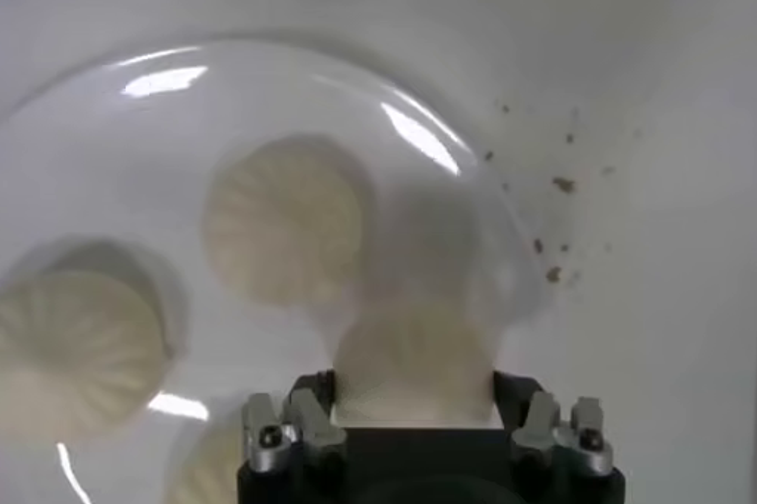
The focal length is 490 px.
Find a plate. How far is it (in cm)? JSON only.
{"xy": [76, 192], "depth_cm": 23.8}
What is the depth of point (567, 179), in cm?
30.1
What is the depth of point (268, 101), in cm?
25.4
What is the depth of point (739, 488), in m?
0.314
